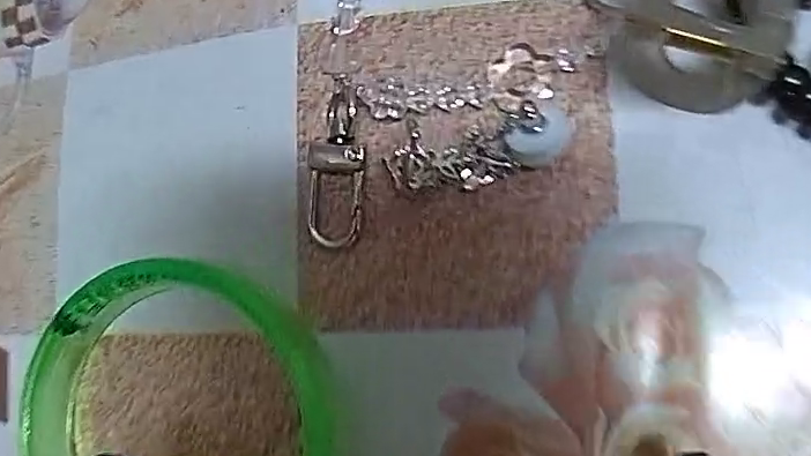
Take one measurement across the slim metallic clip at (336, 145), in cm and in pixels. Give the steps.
Physical size ≈ 3.6 cm
Edge pixels: (336, 81), (336, 249)
Size in pixels = 249 - 81 = 168 px
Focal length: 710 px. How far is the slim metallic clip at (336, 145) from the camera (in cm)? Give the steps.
Distance from the camera = focal length * physical size / size in pixels = 710 * 3.6 / 168 = 15.2 cm
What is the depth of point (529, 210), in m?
0.135
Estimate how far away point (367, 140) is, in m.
0.144
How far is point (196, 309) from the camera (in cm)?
15.0
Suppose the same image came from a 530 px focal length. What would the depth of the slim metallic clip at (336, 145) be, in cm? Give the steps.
Distance from the camera = focal length * physical size / size in pixels = 530 * 3.6 / 168 = 11.4 cm
